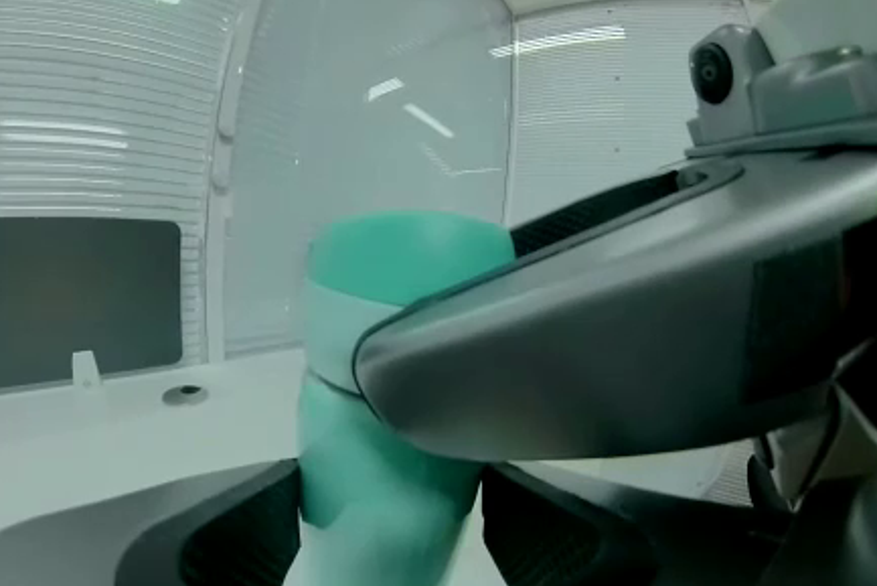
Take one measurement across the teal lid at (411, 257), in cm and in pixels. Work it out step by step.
Real span ~ 1.9 cm
Edge pixels: (411, 211), (411, 303)
Apparent span = 303 - 211 = 92 px
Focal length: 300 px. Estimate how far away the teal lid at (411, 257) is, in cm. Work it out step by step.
Depth = focal length * real span / apparent span = 300 * 1.9 / 92 = 6.2 cm
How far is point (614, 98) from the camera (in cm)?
100.3
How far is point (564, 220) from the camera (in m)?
0.099
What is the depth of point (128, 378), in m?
0.402
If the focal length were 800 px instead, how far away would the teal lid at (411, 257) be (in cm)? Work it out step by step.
Depth = focal length * real span / apparent span = 800 * 1.9 / 92 = 16.5 cm
